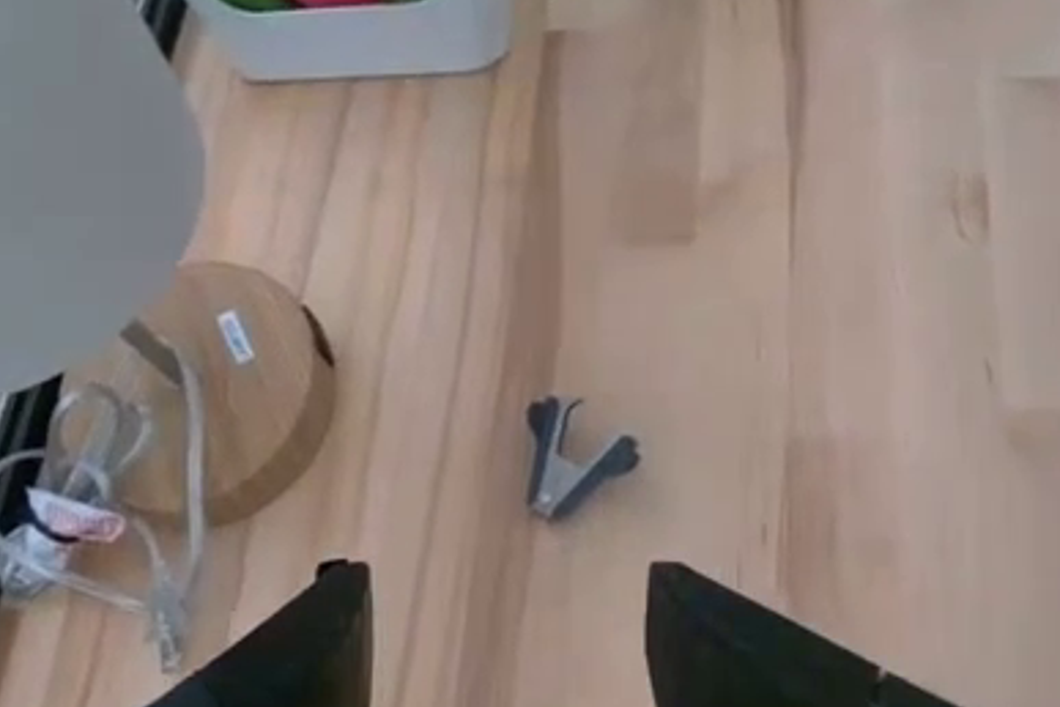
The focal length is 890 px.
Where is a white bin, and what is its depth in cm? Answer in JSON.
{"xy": [442, 34], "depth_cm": 50.5}
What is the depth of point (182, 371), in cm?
43.3
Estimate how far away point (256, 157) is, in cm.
54.2
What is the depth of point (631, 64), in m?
0.510
